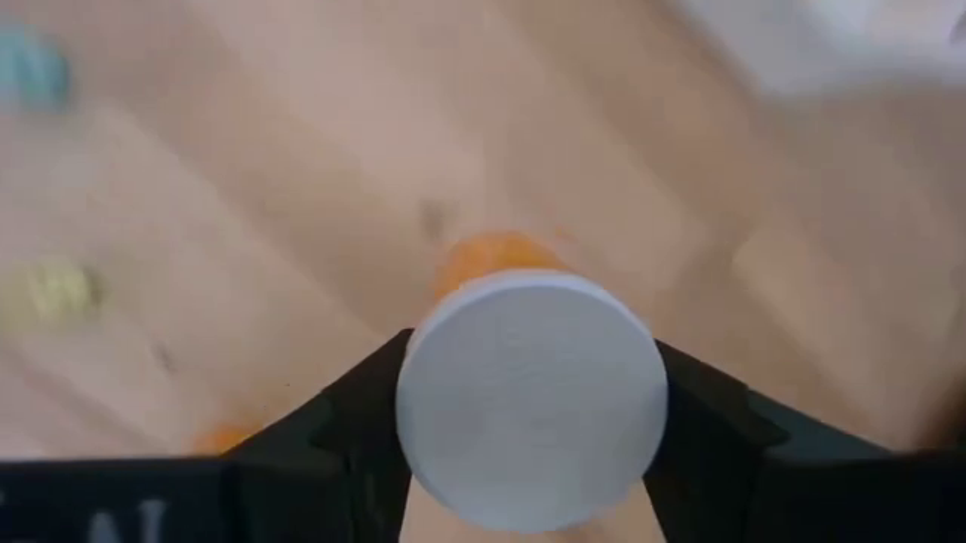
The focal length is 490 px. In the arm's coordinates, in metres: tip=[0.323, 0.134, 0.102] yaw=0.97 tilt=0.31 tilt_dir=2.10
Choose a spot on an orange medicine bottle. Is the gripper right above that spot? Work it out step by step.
Orange medicine bottle: pixel (532, 395)
Going straight down, the gripper lands at: (529, 354)
Offset right in the picture ≈ -0.007 m
Offset up in the picture ≈ 0.001 m
Picture right, in the arm's axes = (cos(yaw), sin(yaw)) = (cos(0.97), sin(0.97)) = (0.565, 0.825)
Picture up, in the arm's axes = (-sin(yaw), cos(yaw)) = (-0.825, 0.565)
Move = offset right × picture right + offset up × picture up = -0.007 × (0.565, 0.825) + 0.001 × (-0.825, 0.565) = (-0.005, -0.005) m
Target = tip + move = (0.323, 0.134) + (-0.005, -0.005) = (0.318, 0.129) m
Distance to move = √((-0.005)² + (-0.005)²) = 0.007 m
Lined up (within 0.02 m)? 0.007 < 0.02, so yes
